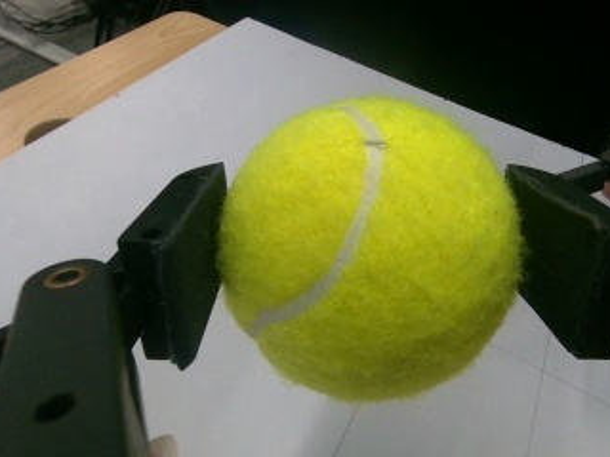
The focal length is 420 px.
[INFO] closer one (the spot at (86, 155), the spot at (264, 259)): The spot at (264, 259).
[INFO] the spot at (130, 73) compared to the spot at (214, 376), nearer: The spot at (214, 376).
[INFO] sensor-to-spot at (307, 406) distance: 8.7 inches.
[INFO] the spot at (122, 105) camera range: 14.4 inches.
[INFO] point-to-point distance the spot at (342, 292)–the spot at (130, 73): 17.3 inches.
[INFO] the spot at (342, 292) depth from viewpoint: 3.1 inches.
